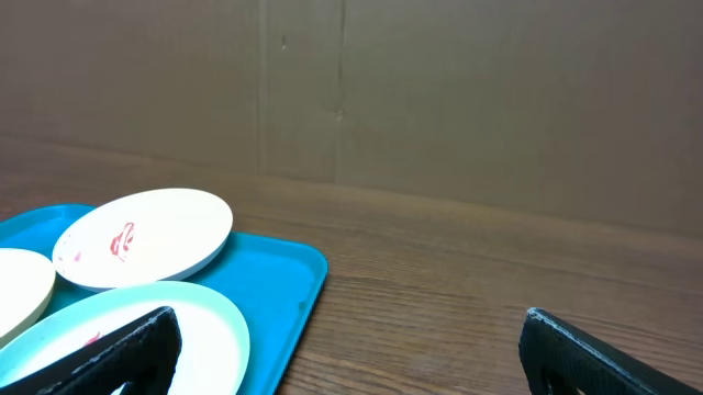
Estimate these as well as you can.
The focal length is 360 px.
finger alignment to the light blue plate @ (210, 342) ... 4.7 in to the left, 6.7 in down
the white plate @ (142, 233) side relative to gripper (left/right) ... left
L/R offset from the jaws to the teal tray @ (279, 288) ... 2.9 in to the left
